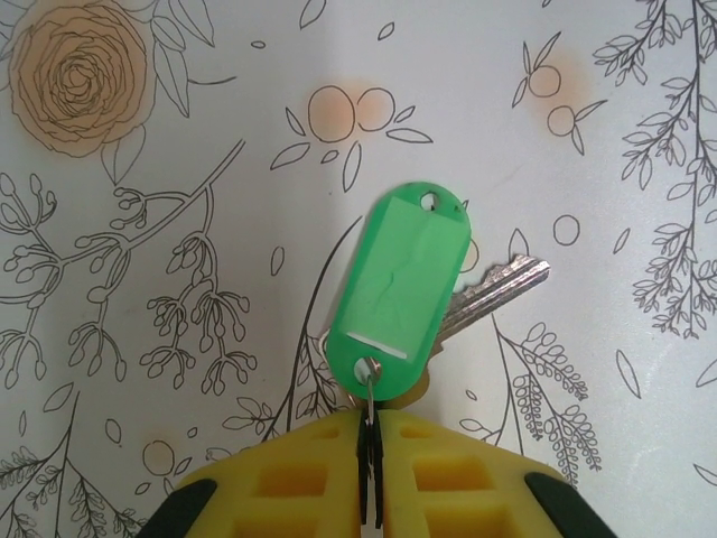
What's the depth to the point at <343, 442> in millimetres? A rough figure will do. Leave out the unit.
75

Could you estimate how far the green-tagged key is from the camera in millimetres? A rough figure will do. Leave out the unit.
94

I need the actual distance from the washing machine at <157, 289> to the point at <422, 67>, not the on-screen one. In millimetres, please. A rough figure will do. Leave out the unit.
Washing machine not visible.

